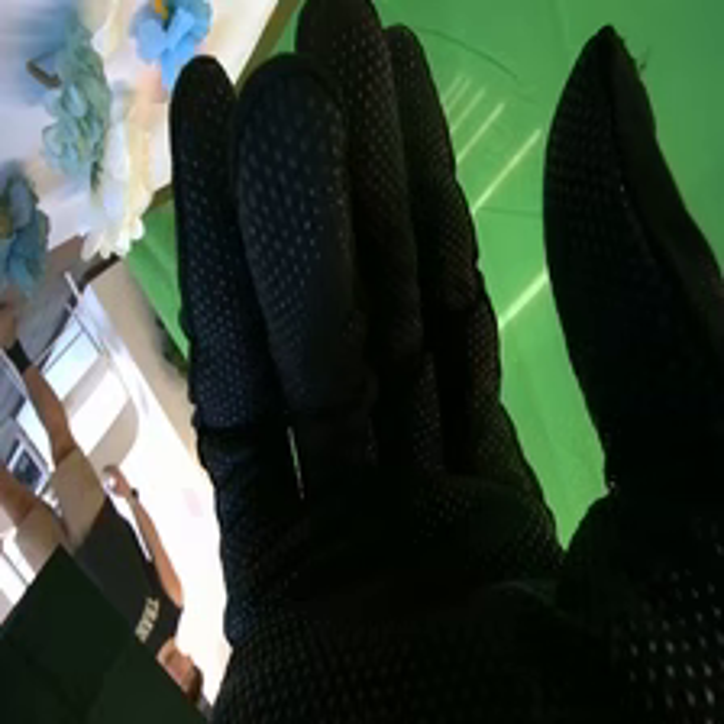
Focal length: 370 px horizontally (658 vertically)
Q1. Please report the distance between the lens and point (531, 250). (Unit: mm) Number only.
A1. 603

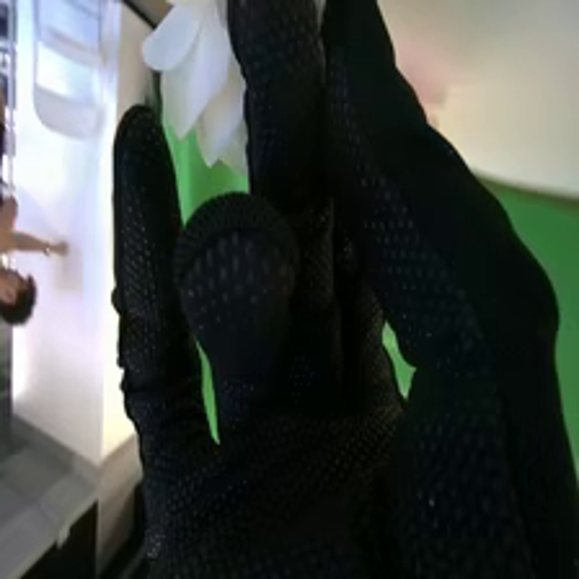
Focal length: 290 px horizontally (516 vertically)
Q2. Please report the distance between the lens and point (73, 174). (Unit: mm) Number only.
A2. 2158

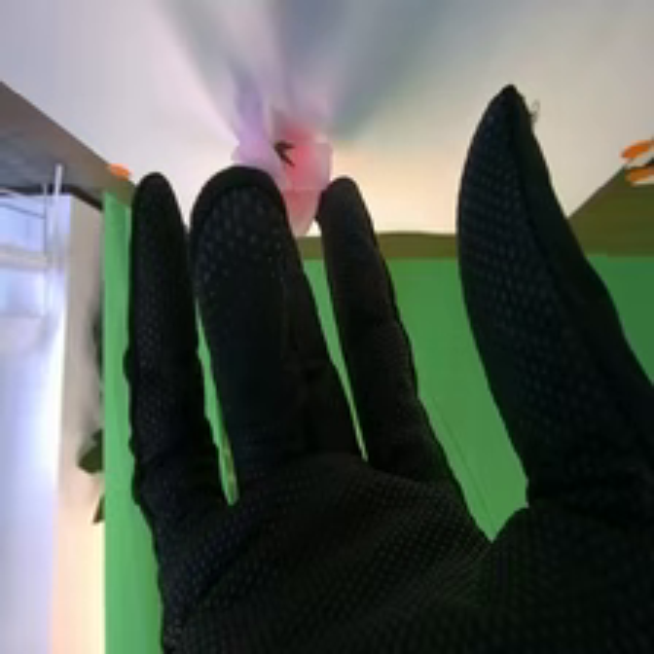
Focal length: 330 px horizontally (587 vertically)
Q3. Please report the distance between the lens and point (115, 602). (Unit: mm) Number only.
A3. 679

